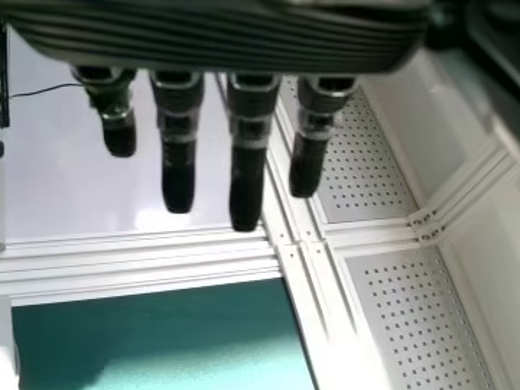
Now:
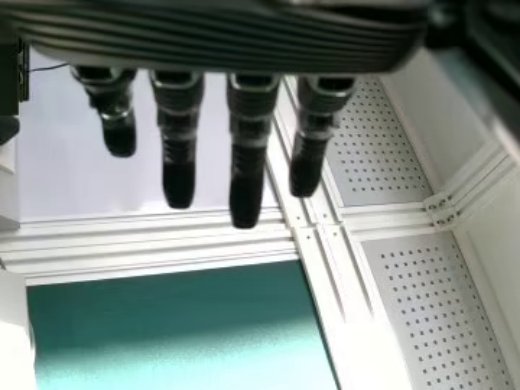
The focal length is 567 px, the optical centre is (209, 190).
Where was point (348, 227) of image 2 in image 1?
[332, 244]
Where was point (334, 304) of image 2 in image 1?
[317, 321]
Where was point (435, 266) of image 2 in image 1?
[420, 281]
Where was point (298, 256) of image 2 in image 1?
[281, 274]
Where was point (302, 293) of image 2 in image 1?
[285, 311]
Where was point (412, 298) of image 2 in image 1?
[396, 314]
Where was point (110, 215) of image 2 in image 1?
[95, 236]
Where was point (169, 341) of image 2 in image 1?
[153, 359]
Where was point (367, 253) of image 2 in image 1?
[351, 270]
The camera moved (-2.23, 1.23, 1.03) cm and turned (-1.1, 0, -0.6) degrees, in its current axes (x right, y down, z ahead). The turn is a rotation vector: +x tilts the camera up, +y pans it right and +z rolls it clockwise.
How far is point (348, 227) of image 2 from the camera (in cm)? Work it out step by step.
In image 1: (332, 244)
Lens distortion: small
Corrected for the turn = (332, 244) rotated by (1.1, 0, 0.6) degrees = (331, 234)
Shift in x = 331 − 348 = -17 px
Pixels from centre = 331 − 209 = 122 px
Depth = (focal length × move right − pixels from centre × move ahead) / shift = (567 × (-2.23) − 122 × 1.03) / (-17) = (-1264.41 − 125.66) / (-17) = -1390.07 / (-17) = 81.8 cm
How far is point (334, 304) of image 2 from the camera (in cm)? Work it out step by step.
In image 1: (317, 321)
Lens distortion: small
Corrected for the turn = (317, 321) rotated by (1.1, 0, 0.6) degrees = (315, 311)
Shift in x = 315 − 334 = -19 px
Pixels from centre = 315 − 209 = 106 px
Depth = (focal length × move right − pixels from centre × move ahead) / shift = (567 × (-2.23) − 106 × 1.03) / (-19) = (-1264.41 − 109.18) / (-19) = -1373.59 / (-19) = 72.3 cm
